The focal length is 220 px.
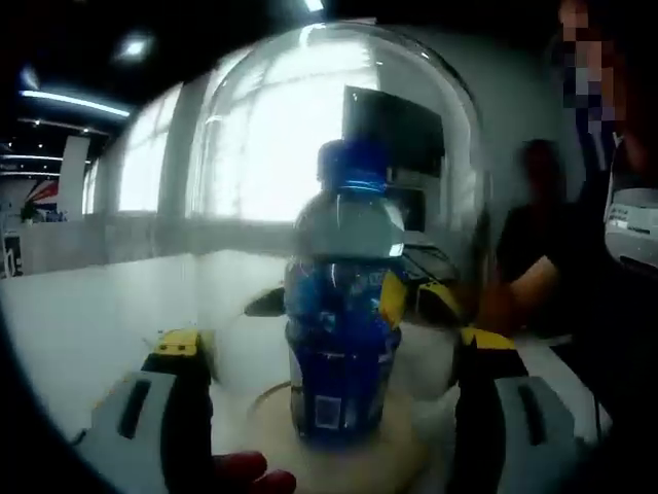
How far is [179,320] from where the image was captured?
0.31 metres

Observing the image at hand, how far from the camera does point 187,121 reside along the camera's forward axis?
5.540ft

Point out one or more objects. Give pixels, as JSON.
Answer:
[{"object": "clear dome cover", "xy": [339, 77]}, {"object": "Mizone bottle", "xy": [345, 319]}]

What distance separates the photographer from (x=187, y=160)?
1706mm

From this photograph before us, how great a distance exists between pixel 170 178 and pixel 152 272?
1860 millimetres

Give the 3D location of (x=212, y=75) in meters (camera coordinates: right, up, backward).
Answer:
(-1.344, 1.818, -1.583)

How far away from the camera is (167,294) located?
1.337ft

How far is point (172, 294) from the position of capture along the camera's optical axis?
0.42m

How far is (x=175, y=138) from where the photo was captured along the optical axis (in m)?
1.75

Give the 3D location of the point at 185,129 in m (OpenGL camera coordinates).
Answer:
(-1.598, 1.199, -1.699)

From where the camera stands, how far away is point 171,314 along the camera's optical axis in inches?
12.70

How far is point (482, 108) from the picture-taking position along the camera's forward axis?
0.89 meters
